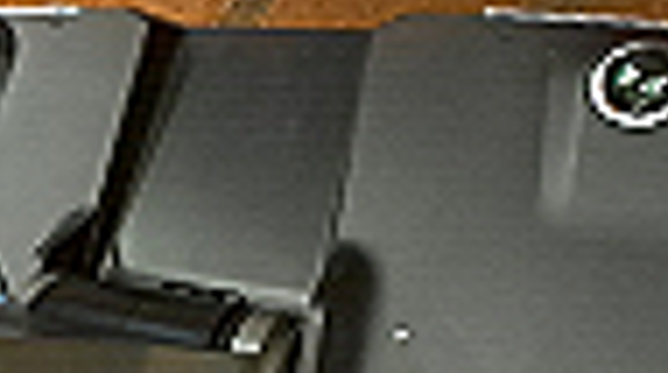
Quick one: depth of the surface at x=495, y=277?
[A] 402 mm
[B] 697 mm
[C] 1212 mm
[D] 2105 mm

A

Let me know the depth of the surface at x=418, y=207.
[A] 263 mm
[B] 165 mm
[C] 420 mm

C

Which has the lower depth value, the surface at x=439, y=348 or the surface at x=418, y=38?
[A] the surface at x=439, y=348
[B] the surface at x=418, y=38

A

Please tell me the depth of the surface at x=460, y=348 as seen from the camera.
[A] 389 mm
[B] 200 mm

A

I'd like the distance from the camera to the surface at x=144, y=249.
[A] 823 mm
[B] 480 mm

B

